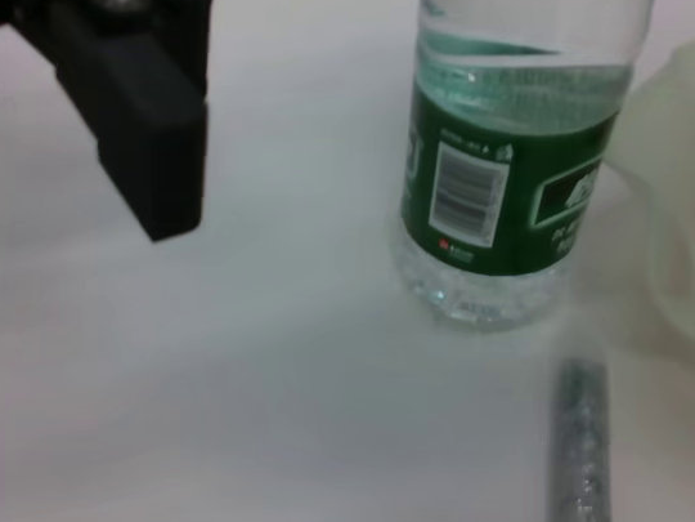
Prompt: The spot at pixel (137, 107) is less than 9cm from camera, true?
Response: No

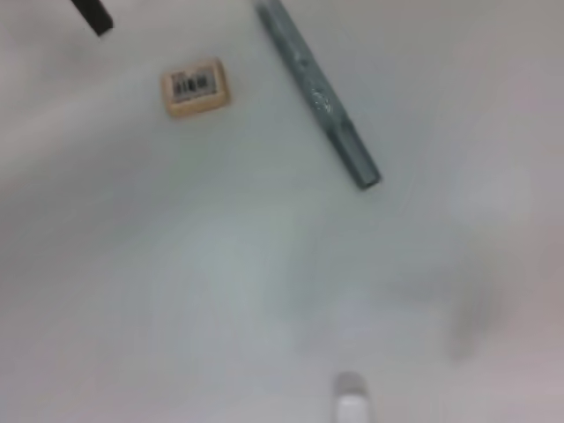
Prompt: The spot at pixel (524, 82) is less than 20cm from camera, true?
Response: No

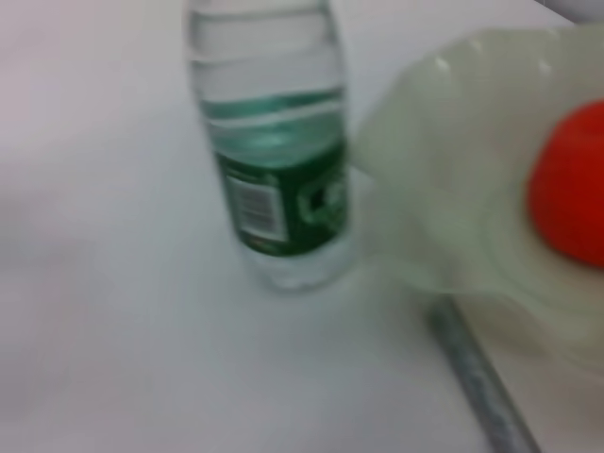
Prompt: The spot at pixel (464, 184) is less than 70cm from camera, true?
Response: Yes

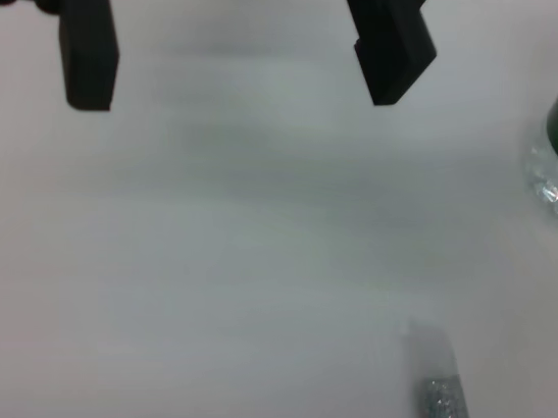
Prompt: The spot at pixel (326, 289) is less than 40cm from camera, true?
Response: Yes

